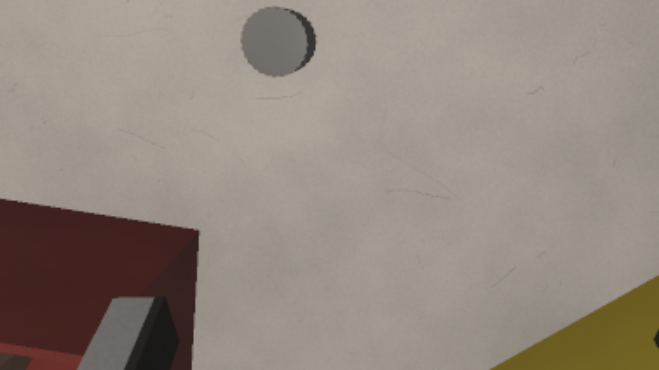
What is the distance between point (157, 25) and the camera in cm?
16.1

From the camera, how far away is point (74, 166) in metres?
0.176

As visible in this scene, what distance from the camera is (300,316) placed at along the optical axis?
184 millimetres

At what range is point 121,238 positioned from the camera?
6.45 inches

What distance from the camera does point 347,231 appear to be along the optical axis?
0.568 ft

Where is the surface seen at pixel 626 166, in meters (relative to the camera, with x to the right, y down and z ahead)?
(0.091, -0.005, 0.159)

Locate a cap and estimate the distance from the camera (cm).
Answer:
(278, 41), 13.9 cm

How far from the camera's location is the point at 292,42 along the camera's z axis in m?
0.139

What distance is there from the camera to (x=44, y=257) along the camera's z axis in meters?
0.146

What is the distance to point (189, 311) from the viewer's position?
17.9 centimetres
